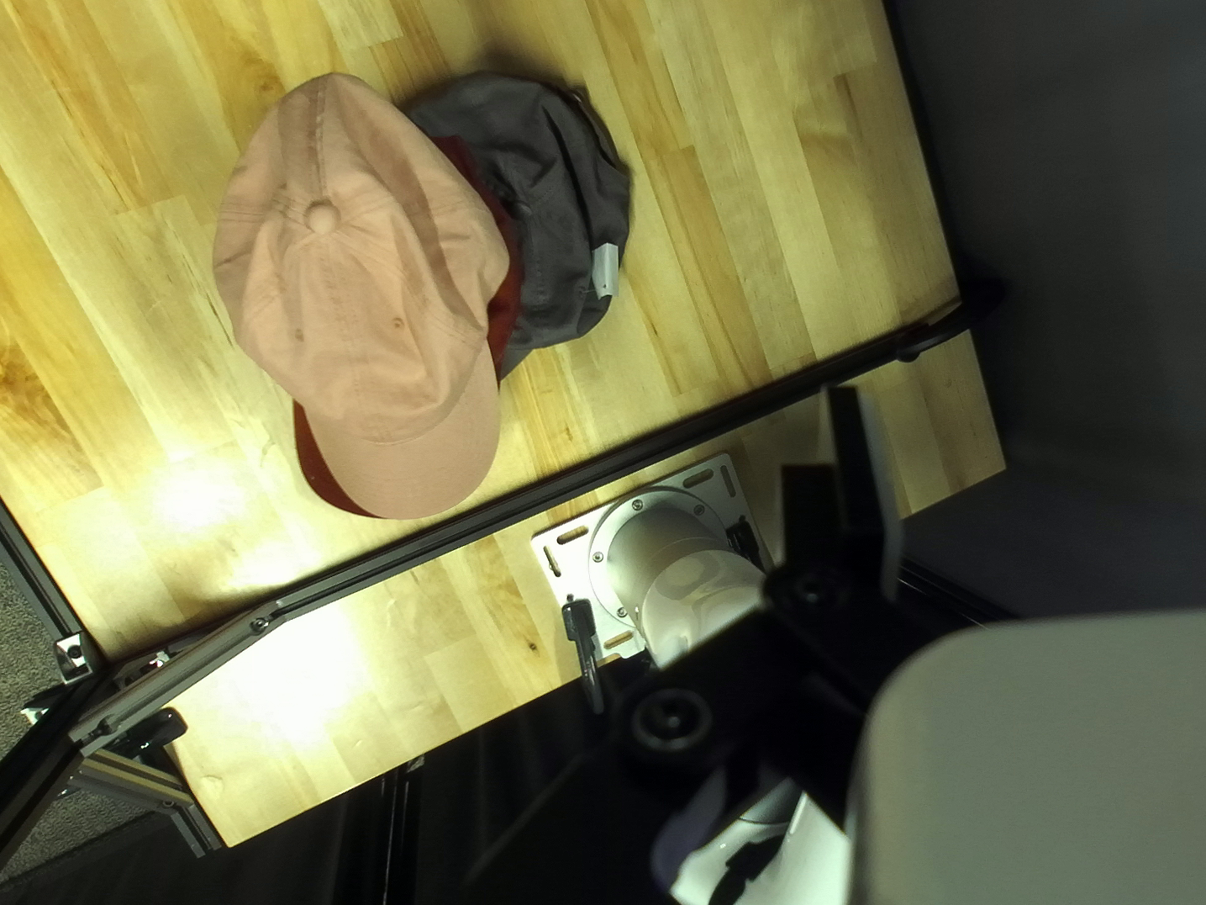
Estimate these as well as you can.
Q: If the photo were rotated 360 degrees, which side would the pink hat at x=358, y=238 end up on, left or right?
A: left
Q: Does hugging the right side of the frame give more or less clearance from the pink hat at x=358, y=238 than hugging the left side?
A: more
